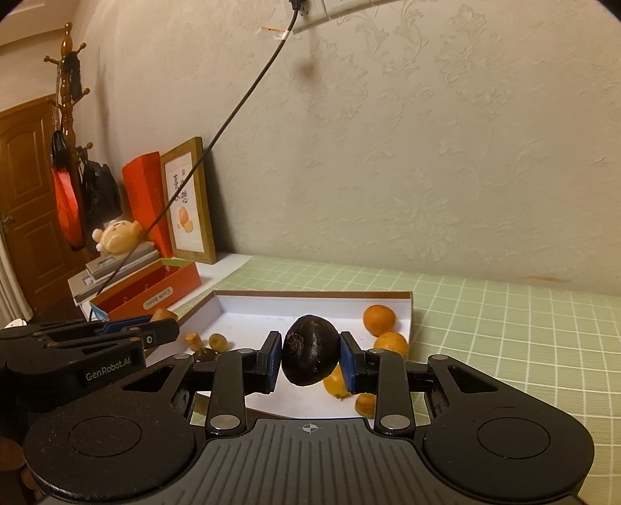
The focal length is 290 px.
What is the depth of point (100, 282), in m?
0.756
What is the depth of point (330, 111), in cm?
47.8
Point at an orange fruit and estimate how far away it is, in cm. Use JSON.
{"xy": [378, 318], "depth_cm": 34.8}
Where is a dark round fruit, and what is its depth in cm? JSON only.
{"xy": [311, 348], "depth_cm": 12.5}
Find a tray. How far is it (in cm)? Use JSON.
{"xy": [244, 316], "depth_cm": 47.4}
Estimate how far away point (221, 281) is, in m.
0.632
